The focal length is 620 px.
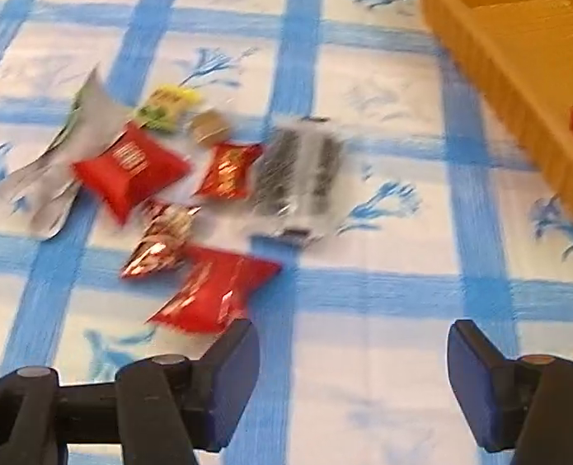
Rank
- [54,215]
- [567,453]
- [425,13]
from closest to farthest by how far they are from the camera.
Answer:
[567,453], [54,215], [425,13]

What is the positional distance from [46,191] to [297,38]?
22.0cm

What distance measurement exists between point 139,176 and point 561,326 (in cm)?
24.5

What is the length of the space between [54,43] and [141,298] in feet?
0.766

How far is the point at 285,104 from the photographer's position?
402 millimetres

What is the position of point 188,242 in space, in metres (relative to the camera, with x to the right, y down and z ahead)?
(-0.053, 0.006, 0.329)

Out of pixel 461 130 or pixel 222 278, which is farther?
pixel 461 130

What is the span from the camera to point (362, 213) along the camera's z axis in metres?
0.351

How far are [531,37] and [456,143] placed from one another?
0.501ft

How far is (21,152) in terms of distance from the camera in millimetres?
365

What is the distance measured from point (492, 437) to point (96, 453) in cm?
21.3

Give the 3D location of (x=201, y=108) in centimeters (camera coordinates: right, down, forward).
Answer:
(-5.7, -8.1, 39.6)

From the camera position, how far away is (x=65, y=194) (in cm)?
33.3

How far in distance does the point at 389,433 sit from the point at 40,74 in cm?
33.1

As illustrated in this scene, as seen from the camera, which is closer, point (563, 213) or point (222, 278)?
point (222, 278)

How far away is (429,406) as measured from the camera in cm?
28.2

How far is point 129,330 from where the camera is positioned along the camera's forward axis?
0.985 ft

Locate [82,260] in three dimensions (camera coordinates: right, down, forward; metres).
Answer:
(-0.111, 0.016, 0.322)

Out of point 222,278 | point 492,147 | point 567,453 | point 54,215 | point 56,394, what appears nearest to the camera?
point 567,453

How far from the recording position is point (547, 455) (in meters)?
0.069

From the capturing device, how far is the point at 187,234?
326 millimetres

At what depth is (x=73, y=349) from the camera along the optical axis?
292 mm
